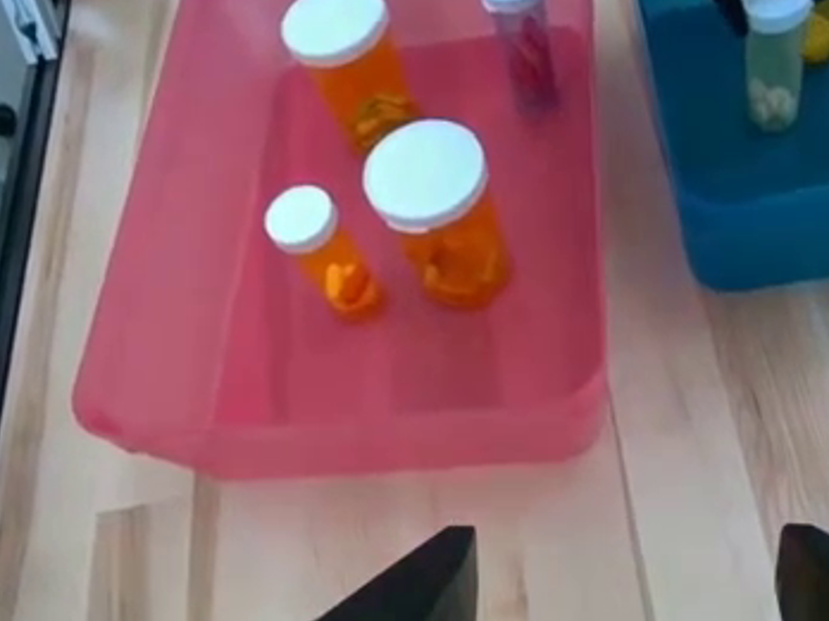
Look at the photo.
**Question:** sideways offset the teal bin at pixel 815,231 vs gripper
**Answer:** My estimate is 0.093 metres to the right.

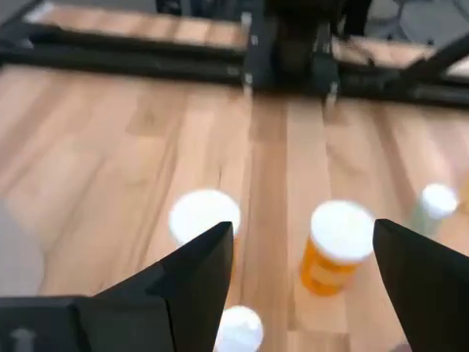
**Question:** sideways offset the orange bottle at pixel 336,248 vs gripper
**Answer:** My estimate is 0.029 metres to the right.

